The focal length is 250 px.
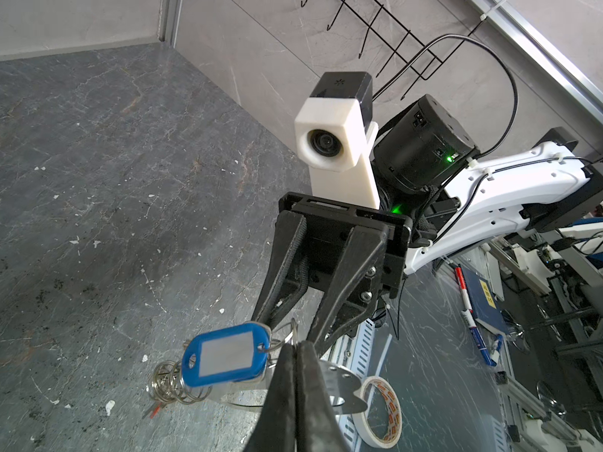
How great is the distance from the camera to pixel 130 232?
39.4 centimetres

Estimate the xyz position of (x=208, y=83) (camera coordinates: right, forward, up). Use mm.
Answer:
(-261, 687, 372)

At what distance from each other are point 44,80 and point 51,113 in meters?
0.083

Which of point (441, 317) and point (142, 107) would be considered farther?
point (441, 317)

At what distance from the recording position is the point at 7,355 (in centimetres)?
27.1

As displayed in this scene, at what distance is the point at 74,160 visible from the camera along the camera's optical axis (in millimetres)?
402

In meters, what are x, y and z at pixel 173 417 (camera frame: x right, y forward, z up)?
(-0.157, 0.317, -0.218)

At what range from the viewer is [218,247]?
46.0 centimetres

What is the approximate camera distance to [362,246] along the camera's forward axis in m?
0.155

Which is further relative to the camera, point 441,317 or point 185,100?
point 441,317

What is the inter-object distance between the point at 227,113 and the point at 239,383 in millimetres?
677

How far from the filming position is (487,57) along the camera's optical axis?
506mm

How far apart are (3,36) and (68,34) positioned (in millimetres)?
109

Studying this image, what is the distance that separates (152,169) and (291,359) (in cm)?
49.4

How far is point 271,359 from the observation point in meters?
0.112

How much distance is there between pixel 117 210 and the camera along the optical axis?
40.1 cm

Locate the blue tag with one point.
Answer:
(225,358)
